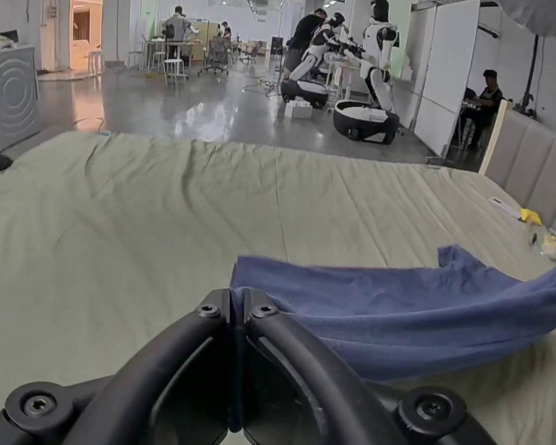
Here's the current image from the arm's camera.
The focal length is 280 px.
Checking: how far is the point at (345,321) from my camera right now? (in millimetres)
401 mm
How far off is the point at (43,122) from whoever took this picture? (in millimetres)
2148 mm
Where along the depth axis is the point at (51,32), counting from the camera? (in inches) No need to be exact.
154 in
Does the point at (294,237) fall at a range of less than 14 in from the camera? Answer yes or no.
No
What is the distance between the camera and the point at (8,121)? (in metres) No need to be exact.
1.37 m
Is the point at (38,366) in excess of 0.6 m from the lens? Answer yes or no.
No
